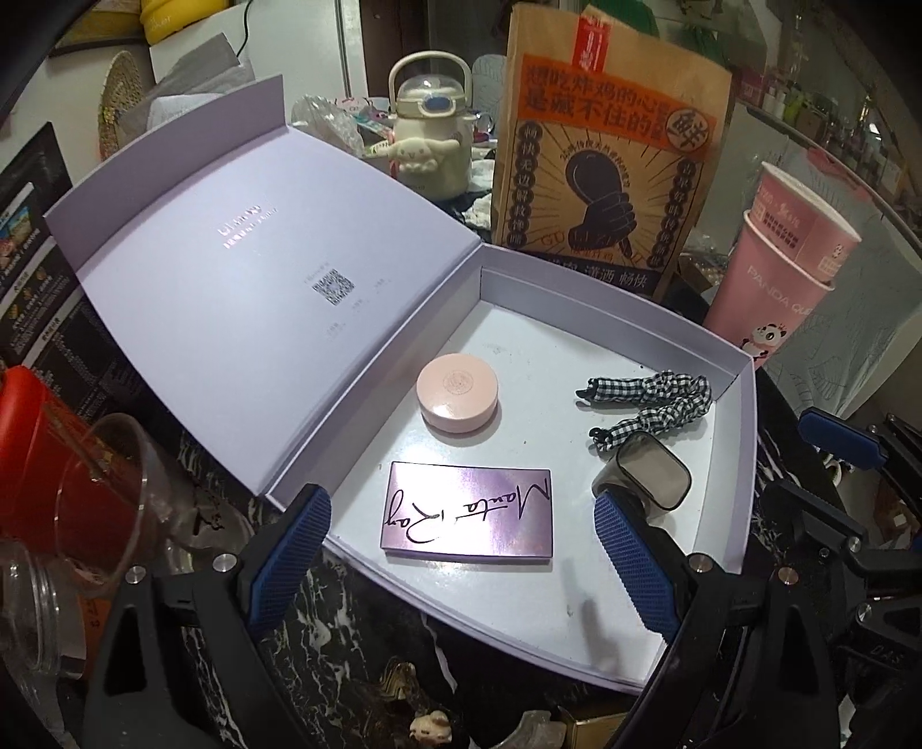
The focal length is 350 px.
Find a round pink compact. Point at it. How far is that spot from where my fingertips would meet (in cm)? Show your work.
Where the fingertips would meet: pixel (459, 482), depth ≈ 13.1 cm
Round pink compact: pixel (458, 400), depth ≈ 21.0 cm
Ahead = object depth - fingertip depth = 21.0 - 13.1 = 7.9 cm
Right of the fingertips ≈ -0.1 cm
Down from the fingertips ≈ -2.9 cm
Distance = √(ahead² + right² + down²) = √(7.9² + (-0.1)² + (-2.9)²) = 8.4 cm
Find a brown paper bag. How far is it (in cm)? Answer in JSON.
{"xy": [605, 161], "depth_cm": 18.5}
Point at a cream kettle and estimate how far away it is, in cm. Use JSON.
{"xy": [429, 127], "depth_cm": 30.6}
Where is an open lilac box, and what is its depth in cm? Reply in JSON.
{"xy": [740, 461], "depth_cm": 16.0}
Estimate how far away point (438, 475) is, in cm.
18.8
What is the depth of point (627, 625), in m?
0.150
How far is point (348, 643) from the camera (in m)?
0.151
